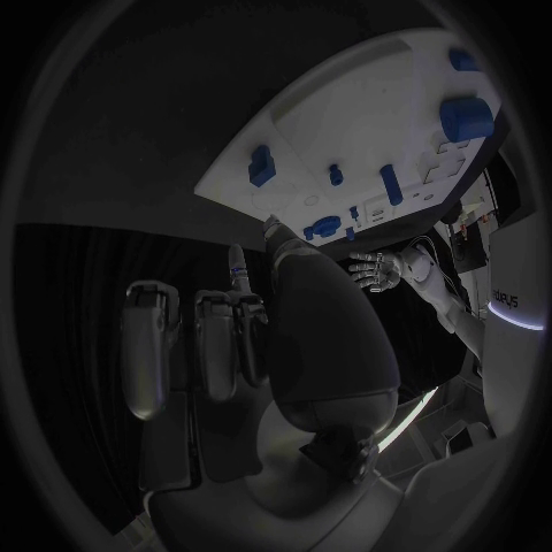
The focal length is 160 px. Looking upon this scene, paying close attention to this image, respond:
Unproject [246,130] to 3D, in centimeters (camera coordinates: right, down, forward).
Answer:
(-2.1, -9.8, 10.7)

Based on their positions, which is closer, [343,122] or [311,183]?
[343,122]

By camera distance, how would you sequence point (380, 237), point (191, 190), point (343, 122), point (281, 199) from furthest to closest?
point (380, 237) > point (281, 199) > point (191, 190) > point (343, 122)

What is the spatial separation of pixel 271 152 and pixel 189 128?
7.8 centimetres

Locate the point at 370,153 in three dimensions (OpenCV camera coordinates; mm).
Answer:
(101, -100, 119)

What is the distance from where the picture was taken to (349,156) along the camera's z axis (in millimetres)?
125

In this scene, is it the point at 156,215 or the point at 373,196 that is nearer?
the point at 156,215

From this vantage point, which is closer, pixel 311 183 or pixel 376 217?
pixel 311 183

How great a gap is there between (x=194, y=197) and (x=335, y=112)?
6.88 inches

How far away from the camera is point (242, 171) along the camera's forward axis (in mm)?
150

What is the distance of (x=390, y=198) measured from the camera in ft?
0.448

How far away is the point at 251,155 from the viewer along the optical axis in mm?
131

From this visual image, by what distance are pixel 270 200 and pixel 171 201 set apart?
5.41 inches

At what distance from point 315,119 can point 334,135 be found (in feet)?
0.076

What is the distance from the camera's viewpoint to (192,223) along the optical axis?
0.231 meters

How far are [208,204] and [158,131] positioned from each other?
0.371 ft

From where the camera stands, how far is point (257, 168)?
0.123 m

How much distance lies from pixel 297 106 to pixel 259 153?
0.051 m

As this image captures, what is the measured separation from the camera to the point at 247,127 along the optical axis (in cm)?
10.5

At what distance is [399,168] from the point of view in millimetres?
135

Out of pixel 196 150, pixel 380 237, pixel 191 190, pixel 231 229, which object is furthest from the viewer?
pixel 380 237

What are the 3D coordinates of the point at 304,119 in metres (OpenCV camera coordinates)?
(0.024, -0.092, 0.089)

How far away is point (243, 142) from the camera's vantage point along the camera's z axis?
11.5cm
